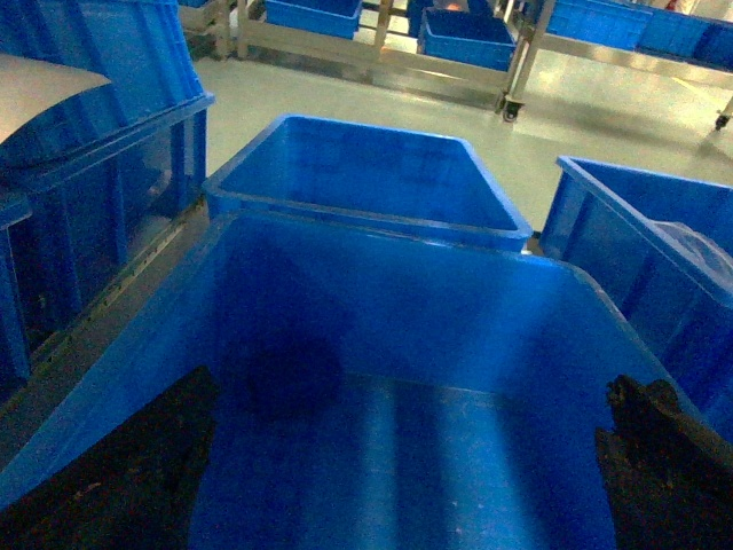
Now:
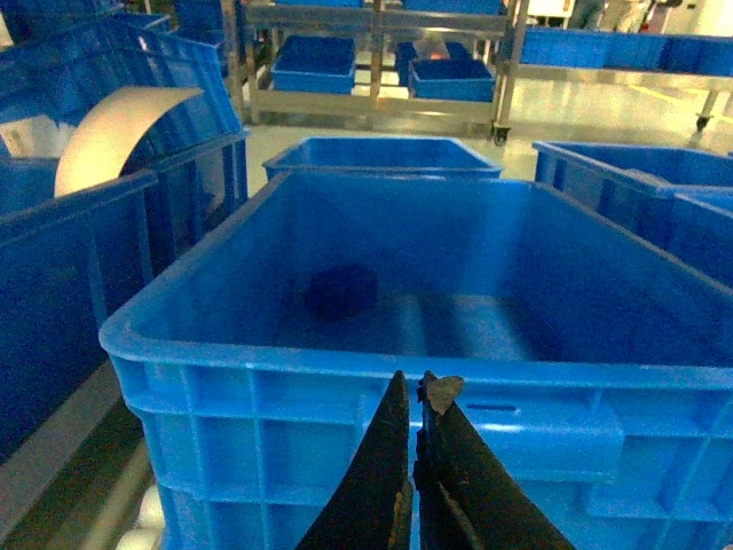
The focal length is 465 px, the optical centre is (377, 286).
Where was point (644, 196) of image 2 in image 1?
[706, 295]
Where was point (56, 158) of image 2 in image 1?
out of view
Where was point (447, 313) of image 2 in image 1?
[428, 421]
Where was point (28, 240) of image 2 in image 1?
out of view
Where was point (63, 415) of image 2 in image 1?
out of view
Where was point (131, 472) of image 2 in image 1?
out of view
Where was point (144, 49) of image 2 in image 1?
out of view
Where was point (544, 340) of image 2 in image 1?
[552, 493]
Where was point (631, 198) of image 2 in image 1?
[685, 288]
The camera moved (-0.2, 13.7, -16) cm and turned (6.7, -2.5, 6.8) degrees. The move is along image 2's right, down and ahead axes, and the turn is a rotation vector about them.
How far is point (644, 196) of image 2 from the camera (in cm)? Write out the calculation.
In image 1: (706, 295)
Lens distortion: small
With the camera's turn undone = (706, 295) rotated by (-6.7, 2.5, -6.8) degrees = (741, 309)
Parallax in y = 309 − 196 = 113 px
Pixels from centre = 309 − 286 = 23 px
Depth = (focal length × move down − pixels from centre × move ahead) / parallax = (465 × 13.7 − 23 × (-16)) / 113 = (6370.5 − (-368)) / 113 = 6738.5 / 113 = 59.6 cm
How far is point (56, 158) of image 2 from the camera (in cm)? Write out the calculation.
In image 1: out of view, so can't triangulate
Depth by eye ≈ 56.2 cm
